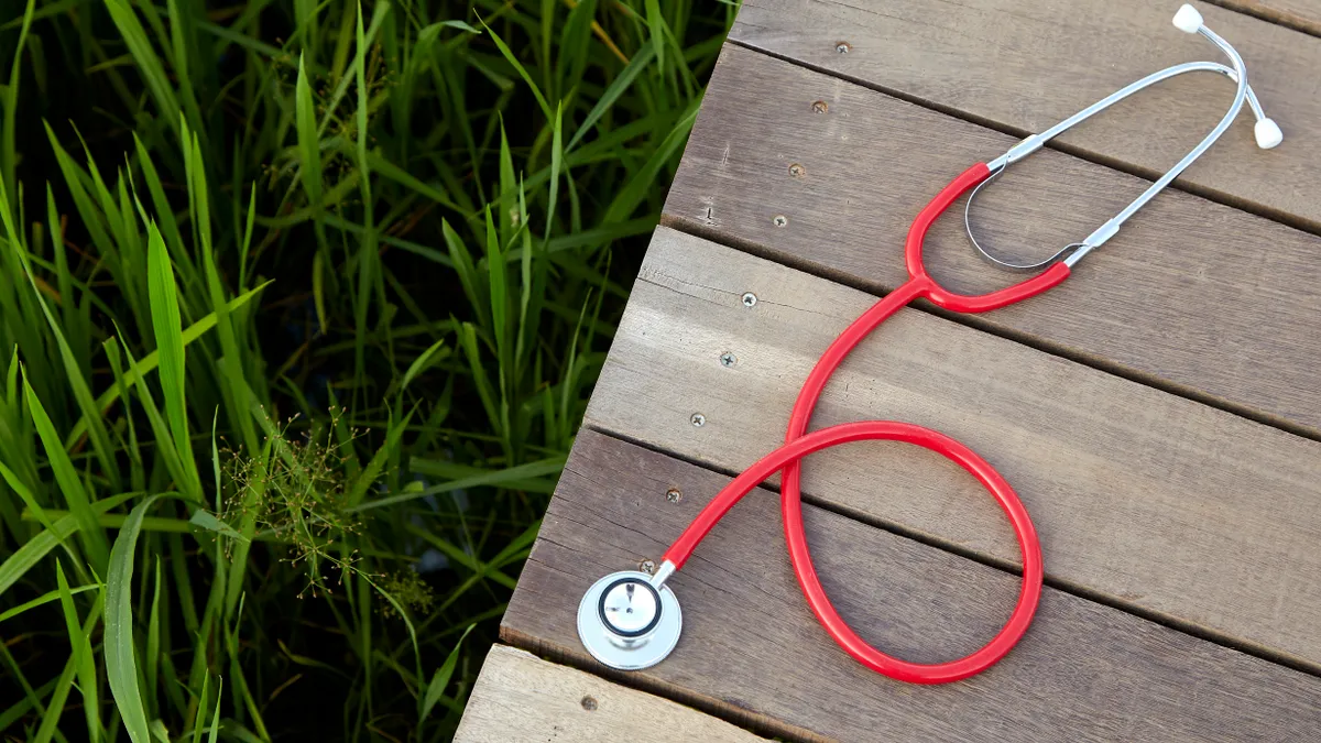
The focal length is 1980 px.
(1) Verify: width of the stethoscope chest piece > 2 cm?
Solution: yes
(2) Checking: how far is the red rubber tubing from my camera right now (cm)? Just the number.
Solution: 96.2
